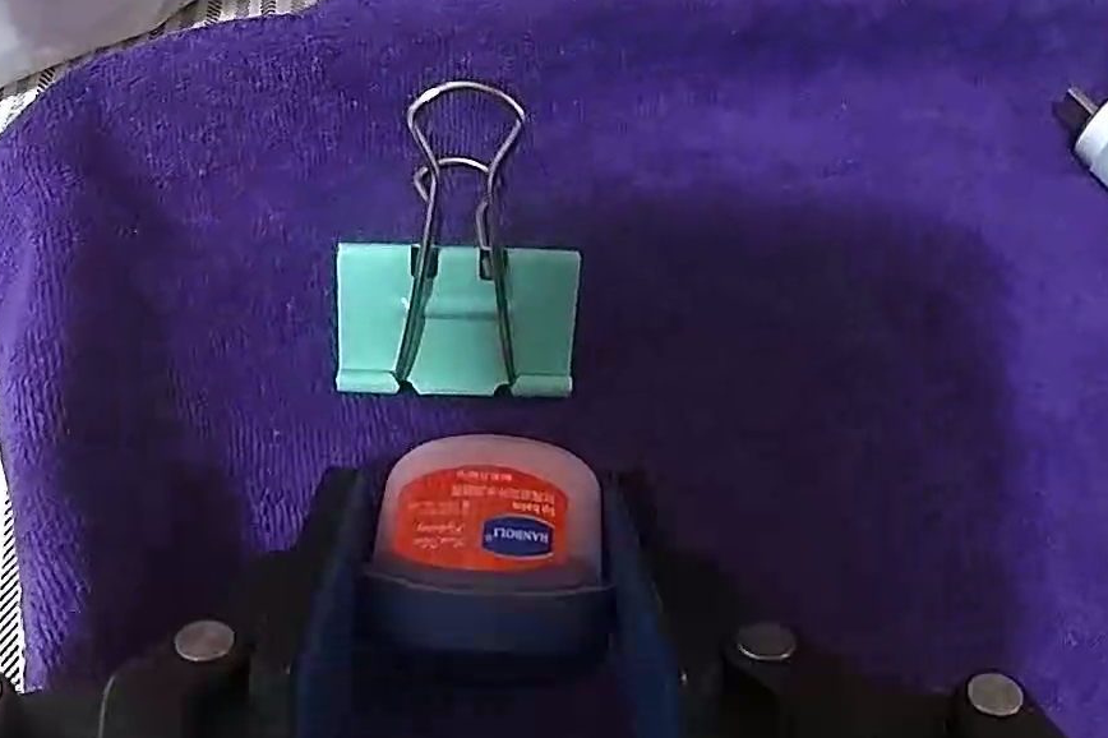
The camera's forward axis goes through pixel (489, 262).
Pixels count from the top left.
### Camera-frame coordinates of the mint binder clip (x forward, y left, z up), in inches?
5.1, 0.3, -0.1

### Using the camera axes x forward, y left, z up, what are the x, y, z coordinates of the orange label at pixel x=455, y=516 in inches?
4.1, 0.2, -1.2

